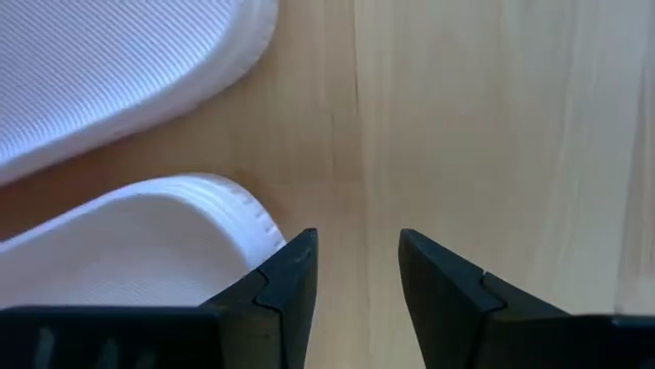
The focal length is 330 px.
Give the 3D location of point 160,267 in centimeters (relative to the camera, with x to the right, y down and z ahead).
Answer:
(-6.5, 3.0, 12.5)

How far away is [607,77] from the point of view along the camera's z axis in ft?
0.379

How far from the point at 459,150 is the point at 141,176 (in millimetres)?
120

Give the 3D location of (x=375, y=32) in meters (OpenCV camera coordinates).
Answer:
(0.015, -0.054, 0.115)

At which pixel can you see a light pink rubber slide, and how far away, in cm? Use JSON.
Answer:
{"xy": [133, 236], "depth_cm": 12.1}

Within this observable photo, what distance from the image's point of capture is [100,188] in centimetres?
12.8

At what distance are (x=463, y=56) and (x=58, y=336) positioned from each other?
0.126 meters

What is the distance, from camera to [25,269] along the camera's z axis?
124mm

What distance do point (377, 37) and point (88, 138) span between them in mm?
108

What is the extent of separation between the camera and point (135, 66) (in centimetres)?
10.8

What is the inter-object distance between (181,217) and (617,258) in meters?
0.164

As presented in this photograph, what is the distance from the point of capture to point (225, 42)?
105 mm

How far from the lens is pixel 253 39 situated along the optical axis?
0.109 metres

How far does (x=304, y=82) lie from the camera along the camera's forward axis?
0.118 meters

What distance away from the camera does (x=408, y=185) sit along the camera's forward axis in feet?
0.407
